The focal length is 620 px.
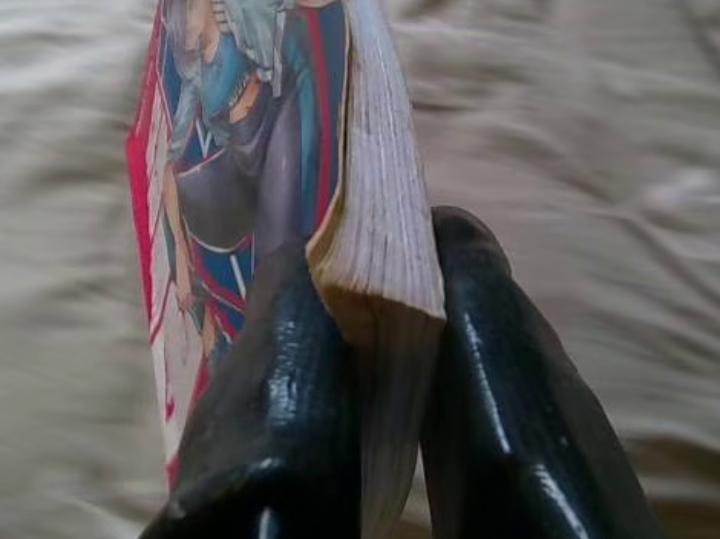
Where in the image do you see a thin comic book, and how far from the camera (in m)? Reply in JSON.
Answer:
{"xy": [264, 166], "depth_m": 0.124}

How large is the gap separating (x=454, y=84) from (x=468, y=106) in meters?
0.020

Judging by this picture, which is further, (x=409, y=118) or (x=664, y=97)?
(x=664, y=97)

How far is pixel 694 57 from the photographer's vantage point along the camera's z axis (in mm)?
397

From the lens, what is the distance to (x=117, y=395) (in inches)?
12.07

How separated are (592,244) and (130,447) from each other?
258mm

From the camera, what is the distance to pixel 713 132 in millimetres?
369

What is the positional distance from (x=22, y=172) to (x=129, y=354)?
0.132 meters

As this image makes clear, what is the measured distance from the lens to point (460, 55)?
1.303 ft

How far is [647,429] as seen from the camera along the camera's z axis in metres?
0.292

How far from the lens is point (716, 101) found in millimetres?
379

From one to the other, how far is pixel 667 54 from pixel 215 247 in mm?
371

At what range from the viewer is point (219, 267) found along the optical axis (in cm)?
15.4

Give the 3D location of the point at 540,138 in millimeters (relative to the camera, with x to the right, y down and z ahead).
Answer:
(107, -78, 362)

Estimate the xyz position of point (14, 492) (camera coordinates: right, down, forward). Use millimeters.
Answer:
(-160, 103, 290)

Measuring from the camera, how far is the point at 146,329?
0.320 meters

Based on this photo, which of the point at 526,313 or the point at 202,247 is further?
the point at 202,247

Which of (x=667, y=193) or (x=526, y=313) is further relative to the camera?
(x=667, y=193)
